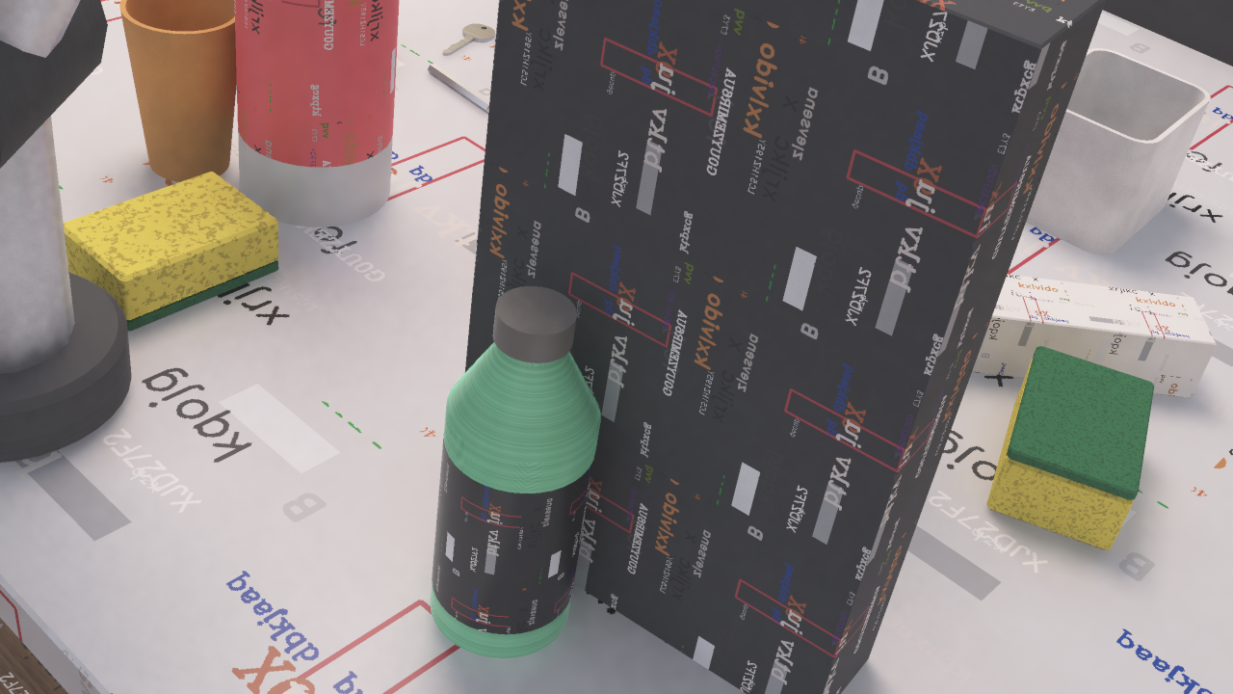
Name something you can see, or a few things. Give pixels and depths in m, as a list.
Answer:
- bin (1109, 165): 0.903 m

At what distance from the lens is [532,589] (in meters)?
0.592

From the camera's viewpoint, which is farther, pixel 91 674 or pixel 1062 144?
pixel 1062 144

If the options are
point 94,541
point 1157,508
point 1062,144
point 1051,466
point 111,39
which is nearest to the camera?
point 94,541

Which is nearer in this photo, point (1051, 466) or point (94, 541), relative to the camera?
point (94, 541)

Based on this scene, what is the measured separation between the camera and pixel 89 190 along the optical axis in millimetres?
843

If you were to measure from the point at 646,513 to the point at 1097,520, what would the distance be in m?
0.243

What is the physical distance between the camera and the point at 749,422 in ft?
1.792

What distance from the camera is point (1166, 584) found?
0.704m

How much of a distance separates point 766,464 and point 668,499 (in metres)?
0.057

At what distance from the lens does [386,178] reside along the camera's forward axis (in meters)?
0.864

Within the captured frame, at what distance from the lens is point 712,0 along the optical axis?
18.66 inches

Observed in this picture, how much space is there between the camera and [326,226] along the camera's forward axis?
0.846 meters

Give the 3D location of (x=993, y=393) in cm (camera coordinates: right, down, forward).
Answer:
(20.6, 2.6, 80.5)

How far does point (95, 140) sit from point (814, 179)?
1.829 ft

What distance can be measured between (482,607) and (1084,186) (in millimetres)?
516

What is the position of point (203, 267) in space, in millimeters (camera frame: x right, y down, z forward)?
(-214, -41, 763)

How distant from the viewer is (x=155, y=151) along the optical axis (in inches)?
33.58
